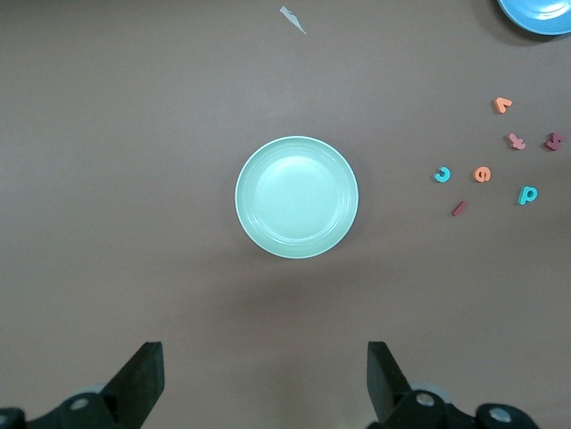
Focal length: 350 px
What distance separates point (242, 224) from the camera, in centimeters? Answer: 56.1 centimeters
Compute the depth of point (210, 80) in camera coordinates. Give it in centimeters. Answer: 54.8 centimeters
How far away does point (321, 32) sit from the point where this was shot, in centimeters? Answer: 53.9 centimeters
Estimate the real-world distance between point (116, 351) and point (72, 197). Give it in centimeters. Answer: 28.3 centimeters
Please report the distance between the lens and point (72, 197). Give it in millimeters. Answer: 574 millimeters
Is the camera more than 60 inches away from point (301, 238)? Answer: no
